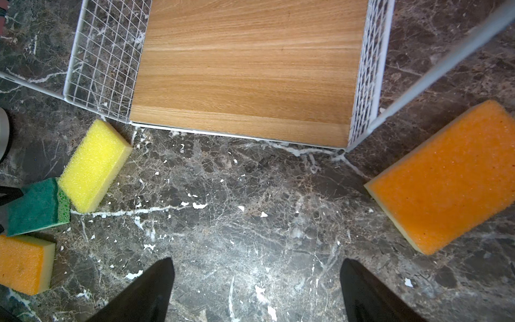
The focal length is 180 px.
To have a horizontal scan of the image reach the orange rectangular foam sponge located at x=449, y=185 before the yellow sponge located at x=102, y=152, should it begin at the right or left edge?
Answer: right
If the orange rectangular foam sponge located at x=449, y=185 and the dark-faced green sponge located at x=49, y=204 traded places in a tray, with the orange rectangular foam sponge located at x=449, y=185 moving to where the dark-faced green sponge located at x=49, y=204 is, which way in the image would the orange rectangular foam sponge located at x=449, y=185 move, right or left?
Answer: left
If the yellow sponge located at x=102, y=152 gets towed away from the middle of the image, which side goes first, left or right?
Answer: left
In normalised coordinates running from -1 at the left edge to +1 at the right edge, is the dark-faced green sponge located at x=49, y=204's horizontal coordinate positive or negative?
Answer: negative
